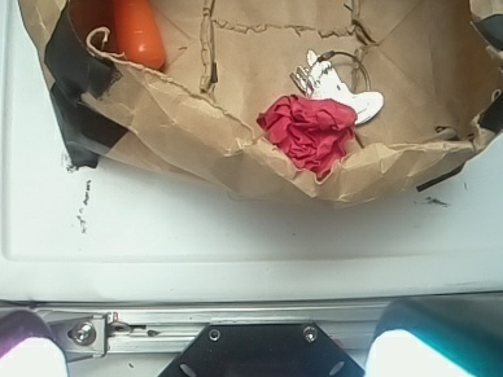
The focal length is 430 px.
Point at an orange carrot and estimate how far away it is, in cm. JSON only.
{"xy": [135, 26], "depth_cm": 29.1}
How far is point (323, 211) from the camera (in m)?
0.30
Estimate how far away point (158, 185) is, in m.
0.30
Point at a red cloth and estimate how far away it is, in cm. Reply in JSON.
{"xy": [311, 130], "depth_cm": 27.4}
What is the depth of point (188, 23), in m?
0.31
